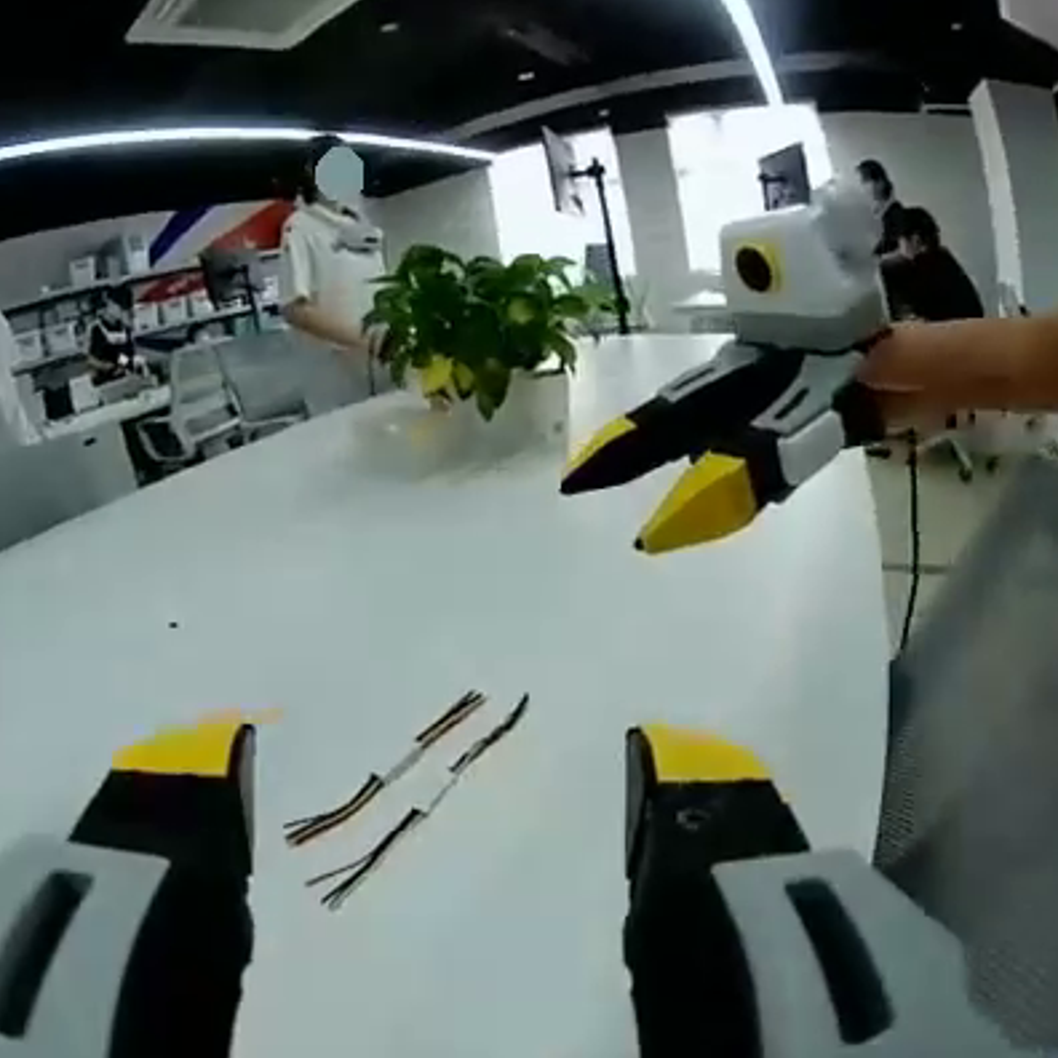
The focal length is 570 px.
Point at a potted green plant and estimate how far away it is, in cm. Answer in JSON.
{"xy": [479, 327], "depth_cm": 79.1}
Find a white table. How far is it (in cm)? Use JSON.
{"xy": [399, 554], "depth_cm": 60.2}
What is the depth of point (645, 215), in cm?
517.1
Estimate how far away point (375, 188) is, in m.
6.473
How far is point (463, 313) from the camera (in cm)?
79.2
